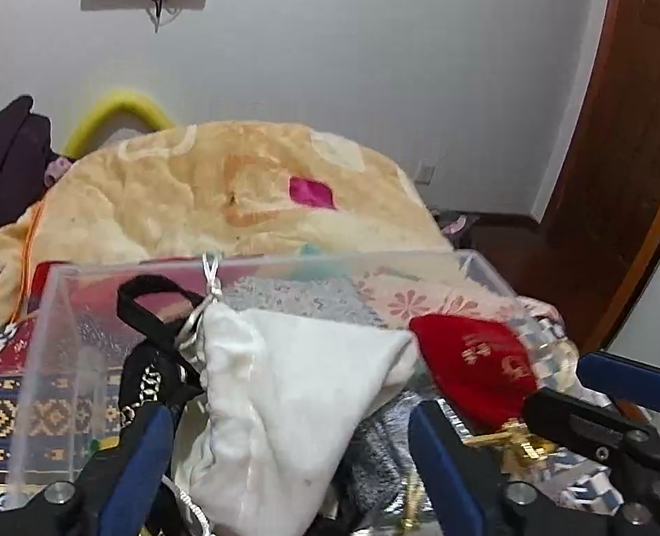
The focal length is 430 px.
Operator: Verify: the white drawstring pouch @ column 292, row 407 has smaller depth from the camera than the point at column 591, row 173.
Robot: Yes.
